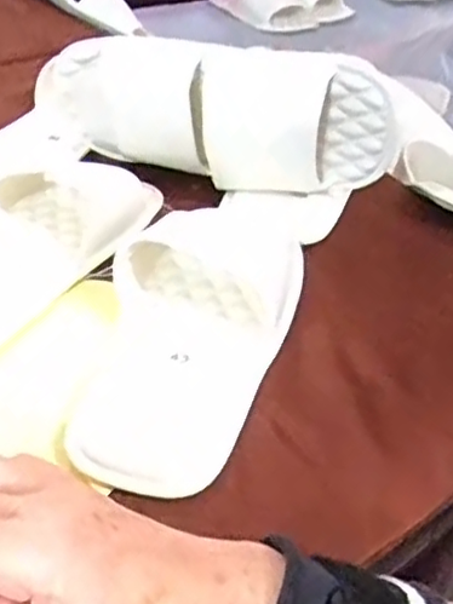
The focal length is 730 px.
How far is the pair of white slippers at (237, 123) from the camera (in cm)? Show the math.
Opposite edges: (33, 98), (396, 135)
Physical size ≈ 26.4 cm
Size in pixels = √((396 − 33)² + (135 − 98)²) = 365 px
Depth = focal length × physical size / size in pixels = 730 × 26.4 / 365 = 52.8 cm
